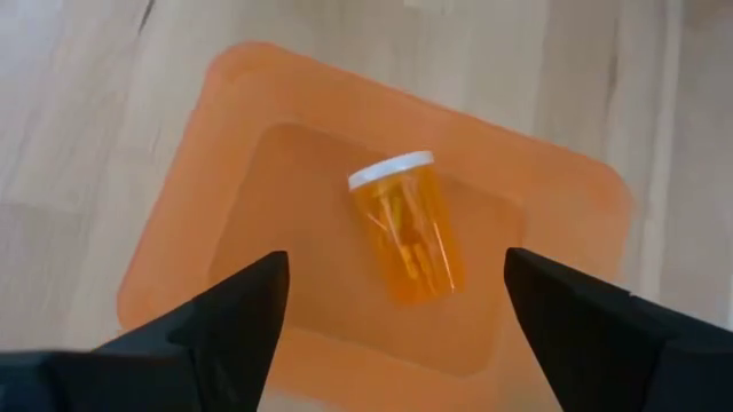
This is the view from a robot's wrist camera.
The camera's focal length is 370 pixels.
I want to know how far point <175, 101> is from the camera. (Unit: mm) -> 209 millimeters
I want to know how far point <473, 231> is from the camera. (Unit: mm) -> 216 millimeters
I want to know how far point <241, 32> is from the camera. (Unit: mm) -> 216 millimeters
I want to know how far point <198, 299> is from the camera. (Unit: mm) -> 74 millimeters
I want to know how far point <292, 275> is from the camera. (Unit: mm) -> 203 millimeters
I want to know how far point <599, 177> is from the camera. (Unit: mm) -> 227 millimeters
